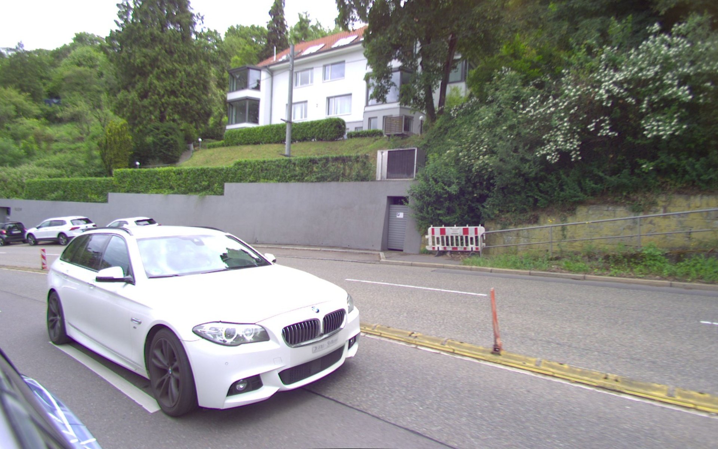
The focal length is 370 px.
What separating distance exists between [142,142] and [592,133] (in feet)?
134

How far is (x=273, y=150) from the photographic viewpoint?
2899 cm

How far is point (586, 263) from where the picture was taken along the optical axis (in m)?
9.47

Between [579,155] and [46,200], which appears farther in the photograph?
[46,200]

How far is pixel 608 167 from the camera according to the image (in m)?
10.9

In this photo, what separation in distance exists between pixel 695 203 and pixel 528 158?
4.34 m

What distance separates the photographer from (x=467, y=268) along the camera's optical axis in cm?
1062

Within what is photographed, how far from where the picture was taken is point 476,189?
14214mm

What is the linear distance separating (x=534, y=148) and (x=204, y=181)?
713 inches

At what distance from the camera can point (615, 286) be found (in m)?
7.90

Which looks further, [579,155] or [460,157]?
[460,157]

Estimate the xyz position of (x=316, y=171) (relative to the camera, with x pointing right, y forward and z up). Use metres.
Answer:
(-1.92, 19.30, 2.57)

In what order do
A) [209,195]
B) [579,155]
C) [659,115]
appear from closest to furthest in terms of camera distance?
[659,115] < [579,155] < [209,195]

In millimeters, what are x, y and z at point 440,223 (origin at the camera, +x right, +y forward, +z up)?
(3247, 13860, -8)

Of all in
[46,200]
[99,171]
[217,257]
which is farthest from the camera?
[99,171]

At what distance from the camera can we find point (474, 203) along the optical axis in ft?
46.8

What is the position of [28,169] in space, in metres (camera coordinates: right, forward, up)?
(-29.66, 34.08, 4.78)

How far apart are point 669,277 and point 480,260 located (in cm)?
434

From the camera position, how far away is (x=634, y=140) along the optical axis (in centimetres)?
1080

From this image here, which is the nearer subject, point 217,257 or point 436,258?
point 217,257

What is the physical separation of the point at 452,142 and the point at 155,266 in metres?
13.8

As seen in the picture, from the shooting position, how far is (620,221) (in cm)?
1057

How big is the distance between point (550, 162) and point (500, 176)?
1753mm
